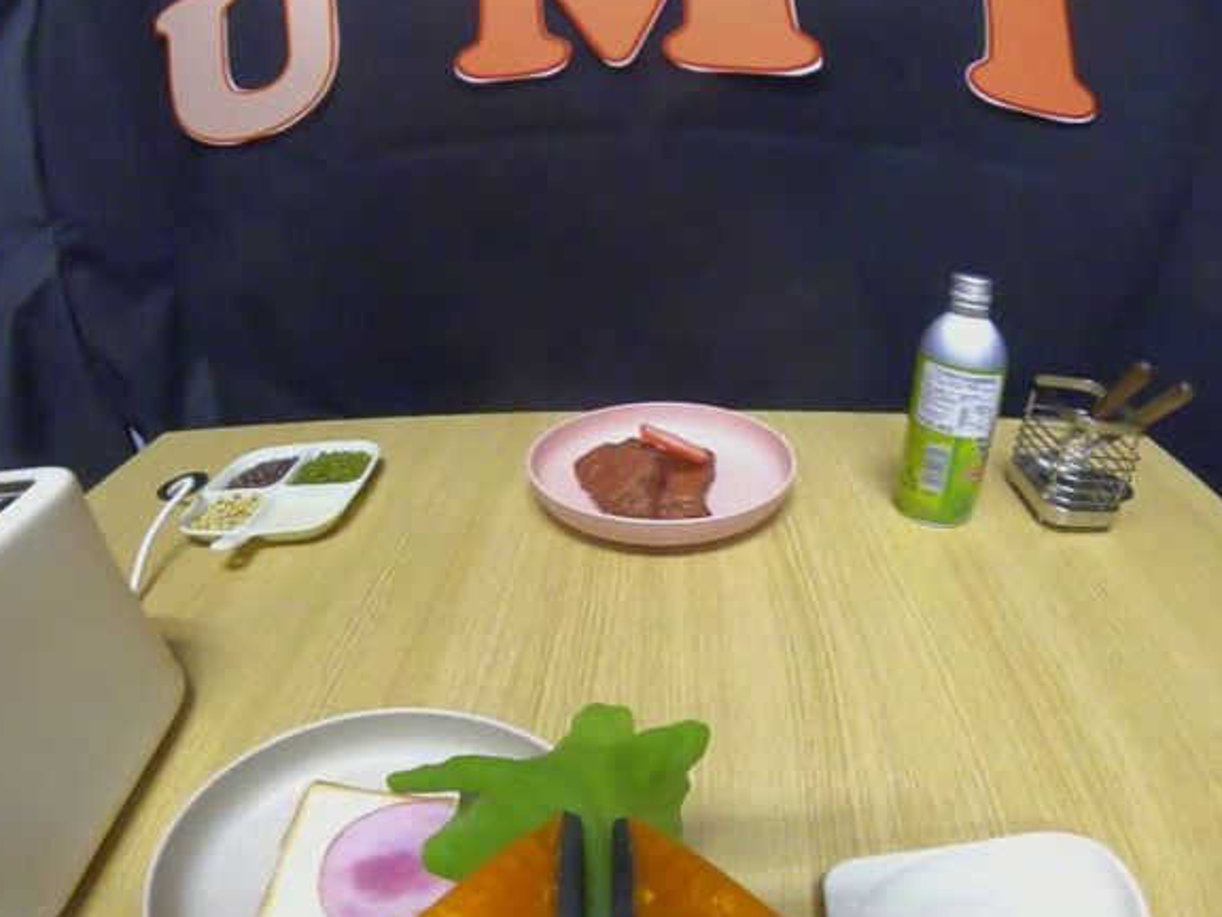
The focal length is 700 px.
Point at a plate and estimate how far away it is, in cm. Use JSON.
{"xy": [756, 465], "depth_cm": 54.4}
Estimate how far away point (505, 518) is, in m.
0.517
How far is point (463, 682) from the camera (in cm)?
36.3
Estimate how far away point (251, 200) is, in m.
0.682
